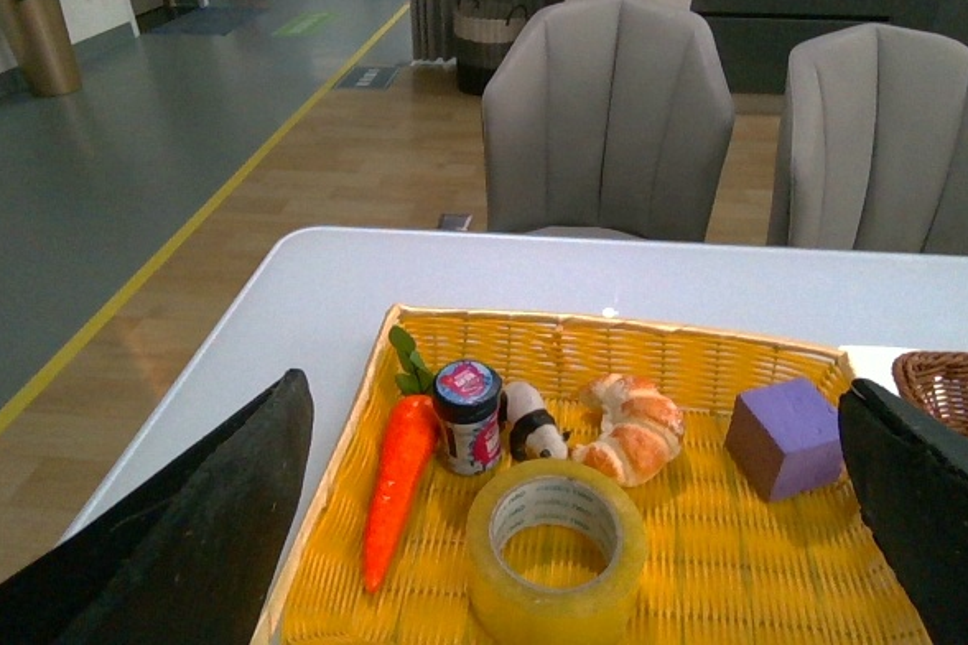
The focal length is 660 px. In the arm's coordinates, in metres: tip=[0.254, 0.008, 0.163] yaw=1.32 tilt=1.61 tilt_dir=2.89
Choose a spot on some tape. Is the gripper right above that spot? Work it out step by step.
Tape: pixel (557, 550)
Going straight down, the gripper lands: below the image
Error right in the image ≈ 0.032 m
Error up in the image ≈ 0.225 m
Image right, in the arm's axes = (cos(yaw), sin(yaw)) = (cos(1.32), sin(1.32)) = (0.248, 0.969)
Image up, in the arm's axes = (-sin(yaw), cos(yaw)) = (-0.969, 0.248)
Move = error right * image right + error up * image up = 0.032 * (0.248, 0.969) + 0.225 * (-0.969, 0.248) = (-0.210, 0.087) m
Target = tip + move = (0.254, 0.008) + (-0.210, 0.087) = (0.044, 0.095) m
Distance to move = sqrt((-0.210)^2 + 0.087^2) = 0.227 m
Lined up (within 0.02 m)? 0.227 >= 0.02, so no
